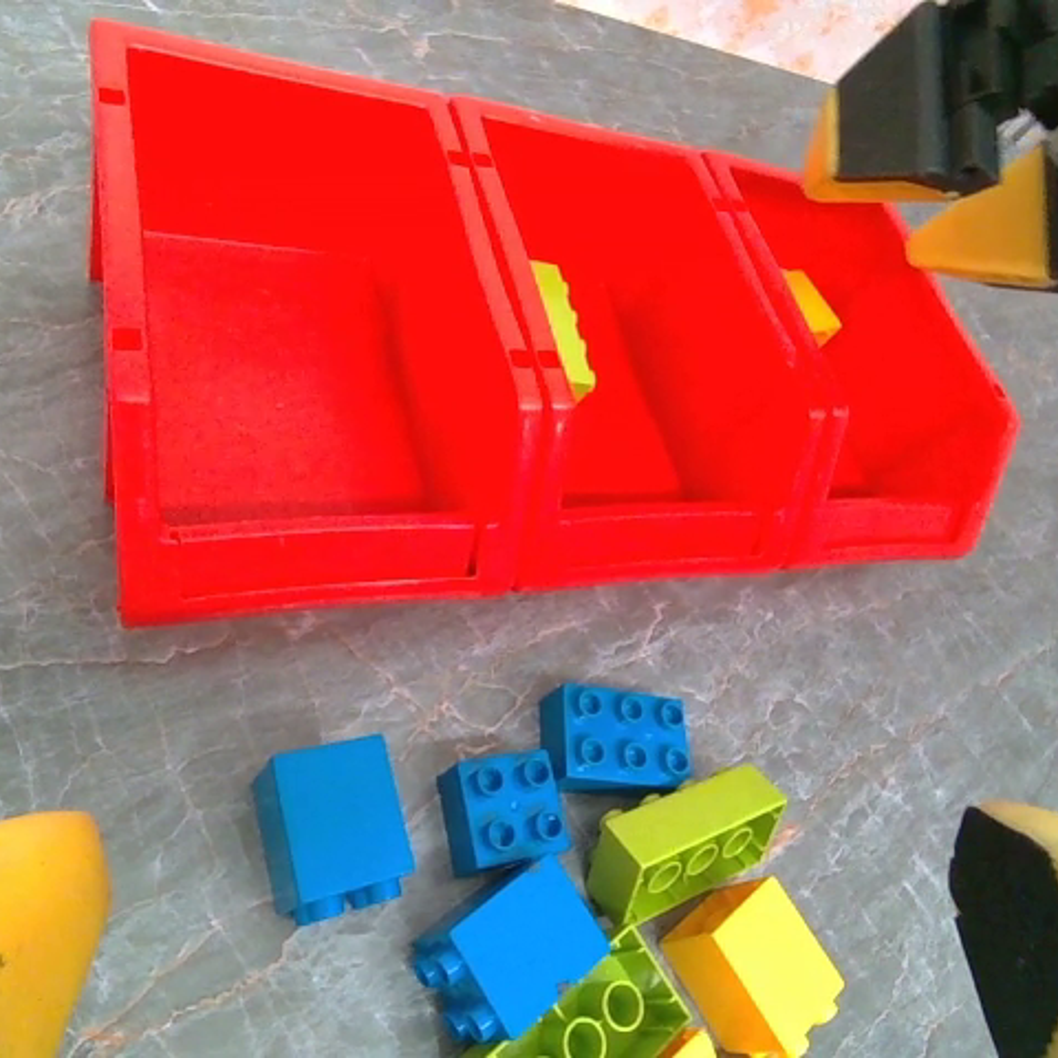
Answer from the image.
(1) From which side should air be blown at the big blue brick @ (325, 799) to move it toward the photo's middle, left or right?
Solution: left
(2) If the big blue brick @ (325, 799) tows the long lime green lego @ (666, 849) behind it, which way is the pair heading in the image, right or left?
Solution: left
